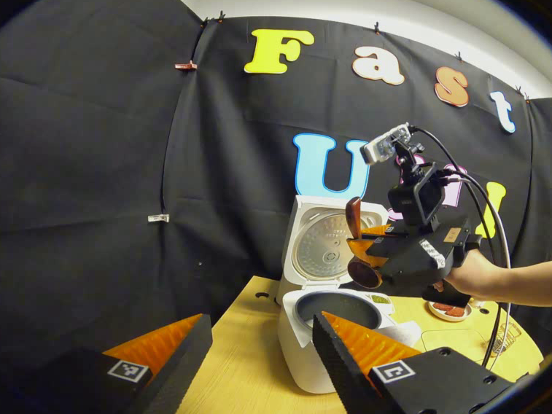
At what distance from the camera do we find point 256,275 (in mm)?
953

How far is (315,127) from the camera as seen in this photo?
0.839 meters

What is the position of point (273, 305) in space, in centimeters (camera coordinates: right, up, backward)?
(-0.5, -35.7, -68.1)

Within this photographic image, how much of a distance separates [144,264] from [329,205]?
28.36 inches

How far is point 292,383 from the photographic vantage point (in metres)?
0.343

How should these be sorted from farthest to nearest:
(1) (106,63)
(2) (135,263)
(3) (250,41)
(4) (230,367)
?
(3) (250,41)
(2) (135,263)
(1) (106,63)
(4) (230,367)

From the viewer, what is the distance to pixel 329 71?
2.606 ft

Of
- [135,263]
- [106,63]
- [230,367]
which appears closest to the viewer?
[230,367]

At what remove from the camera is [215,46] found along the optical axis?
806mm

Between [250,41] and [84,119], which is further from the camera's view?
[250,41]

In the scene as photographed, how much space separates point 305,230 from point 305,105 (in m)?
0.611

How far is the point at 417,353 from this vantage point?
7.4 centimetres

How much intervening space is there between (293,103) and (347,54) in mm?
387

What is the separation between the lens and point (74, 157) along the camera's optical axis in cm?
43.9

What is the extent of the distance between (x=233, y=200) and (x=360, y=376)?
872mm

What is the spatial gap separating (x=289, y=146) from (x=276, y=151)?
0.054 meters

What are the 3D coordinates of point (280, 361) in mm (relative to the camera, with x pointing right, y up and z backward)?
(18, -391, -415)

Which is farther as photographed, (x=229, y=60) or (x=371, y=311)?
(x=229, y=60)

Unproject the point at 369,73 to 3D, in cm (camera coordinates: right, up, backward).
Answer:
(40.5, 63.3, -77.5)

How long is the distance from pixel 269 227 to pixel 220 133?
1.530 feet

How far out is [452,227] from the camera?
0.291 metres

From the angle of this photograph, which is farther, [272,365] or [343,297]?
[343,297]

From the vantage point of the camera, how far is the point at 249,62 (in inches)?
31.99
